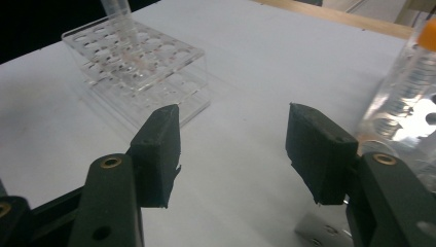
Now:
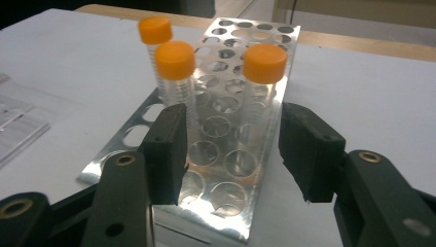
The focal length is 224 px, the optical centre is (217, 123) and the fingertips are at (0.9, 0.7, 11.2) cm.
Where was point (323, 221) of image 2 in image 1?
out of view
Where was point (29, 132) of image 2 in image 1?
[193, 106]
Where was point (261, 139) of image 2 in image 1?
out of view
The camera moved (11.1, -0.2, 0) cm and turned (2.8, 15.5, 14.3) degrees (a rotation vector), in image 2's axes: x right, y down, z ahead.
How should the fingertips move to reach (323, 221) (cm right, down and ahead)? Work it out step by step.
Match in image 1: out of view, so can't triangulate
Depth by eye ≈ 17.9 cm
Right of the camera = (x − centre x) × depth / focal length = (323 − 217) × 17.9 / 224 = 8.5 cm
Down from the camera = (y − centre y) × depth / focal length = (221 − 123) × 17.9 / 224 = 7.8 cm
From the fingertips = (right, down, depth) − fingertips = (8.5, 7.8, 17.9) − (0.9, 0.7, 11.2) = (7.6, 7.1, 6.7) cm
Between the fingers? no
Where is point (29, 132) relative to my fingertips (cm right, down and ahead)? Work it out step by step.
Match in image 1: (193, 106)
Lens distortion: small
Without the rotation = (193, 106) rotated by (-2.8, -15.5, -14.3) degrees = (127, 131)
Parallax in x = 127 − 29 = 98 px
Pixels from centre = 127 − 217 = -90 px
Depth = (focal length × move right − pixels from centre × move ahead) / parallax = (224 × 11.1 − (-90) × 0) / 98 = (2486.4 − 0) / 98 = 2486.4 / 98 = 25.4 cm
Right of the camera ≈ -21.6 cm
Down from the camera ≈ 1.0 cm
From the fingertips = (right, down, depth) − fingertips = (-21.6, 1.0, 25.4) − (0.9, 0.7, 11.2) = (-22.5, 0.3, 14.2) cm
Between the fingers? no
